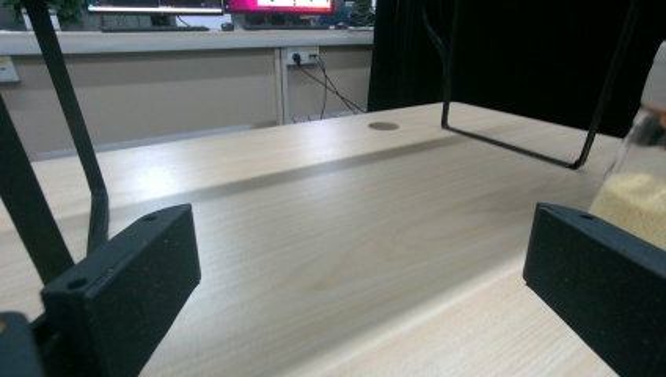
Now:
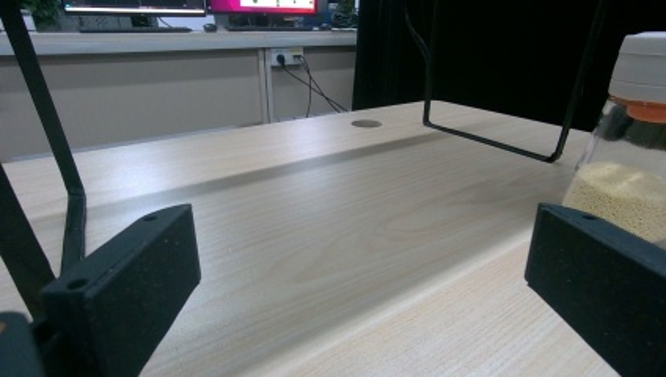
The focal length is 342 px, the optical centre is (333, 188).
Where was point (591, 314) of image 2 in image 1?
on the gripper
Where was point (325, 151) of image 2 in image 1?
[342, 154]
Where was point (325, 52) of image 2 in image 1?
[341, 51]
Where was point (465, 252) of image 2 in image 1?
[486, 262]
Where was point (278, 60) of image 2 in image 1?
[294, 59]
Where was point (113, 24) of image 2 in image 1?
[134, 23]
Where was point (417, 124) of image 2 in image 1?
[435, 127]
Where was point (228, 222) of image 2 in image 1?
[247, 226]
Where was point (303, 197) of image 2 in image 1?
[321, 201]
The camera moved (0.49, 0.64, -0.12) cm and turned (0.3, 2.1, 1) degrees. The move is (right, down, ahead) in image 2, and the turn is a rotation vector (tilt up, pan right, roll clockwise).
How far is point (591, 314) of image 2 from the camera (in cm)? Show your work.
Same point in image 1: it moves with the camera, so can't triangulate
Estimated depth ~ 7.4 cm
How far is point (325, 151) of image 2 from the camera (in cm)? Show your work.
Same point in image 1: (342, 154)
Lens distortion: small
Corrected for the turn = (342, 154) rotated by (-0.3, -2.1, -1) degrees = (329, 156)
Parallax in y = 156 - 151 = 5 px, too small to triangulate
Estimated depth ~ 46.0 cm
